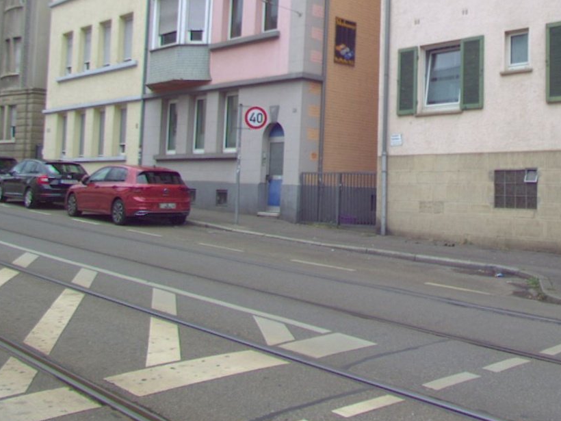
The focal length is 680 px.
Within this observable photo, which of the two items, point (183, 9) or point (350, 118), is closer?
point (350, 118)

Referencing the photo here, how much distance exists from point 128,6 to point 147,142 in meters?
5.26

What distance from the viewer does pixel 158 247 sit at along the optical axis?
51.3ft

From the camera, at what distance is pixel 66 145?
1167 inches

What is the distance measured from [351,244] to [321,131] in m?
3.93

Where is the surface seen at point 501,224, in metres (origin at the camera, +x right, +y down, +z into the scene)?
(4.38, 0.31, 13.17)

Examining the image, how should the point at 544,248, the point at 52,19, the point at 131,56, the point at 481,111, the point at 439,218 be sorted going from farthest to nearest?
the point at 52,19, the point at 131,56, the point at 439,218, the point at 481,111, the point at 544,248

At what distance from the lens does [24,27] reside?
3470 cm

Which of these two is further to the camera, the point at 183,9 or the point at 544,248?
the point at 183,9

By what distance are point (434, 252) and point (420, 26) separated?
4956 mm

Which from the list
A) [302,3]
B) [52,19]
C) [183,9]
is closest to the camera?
[302,3]

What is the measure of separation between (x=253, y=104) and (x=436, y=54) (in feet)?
21.9

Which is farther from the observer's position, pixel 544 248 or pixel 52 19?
pixel 52 19

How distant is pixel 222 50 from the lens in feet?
69.6

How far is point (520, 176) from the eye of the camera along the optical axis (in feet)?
41.9

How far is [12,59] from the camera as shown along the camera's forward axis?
35409 mm

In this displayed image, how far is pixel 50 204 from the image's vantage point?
21.5 m

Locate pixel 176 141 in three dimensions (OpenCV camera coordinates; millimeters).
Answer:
(-3268, -2201, 22979)

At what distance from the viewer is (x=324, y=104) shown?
1851 centimetres

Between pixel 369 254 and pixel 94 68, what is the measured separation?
17.8 metres

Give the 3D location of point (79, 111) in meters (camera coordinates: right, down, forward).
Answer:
(-7.86, -3.89, 28.90)

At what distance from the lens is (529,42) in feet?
41.4

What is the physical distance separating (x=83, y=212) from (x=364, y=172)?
24.6 ft
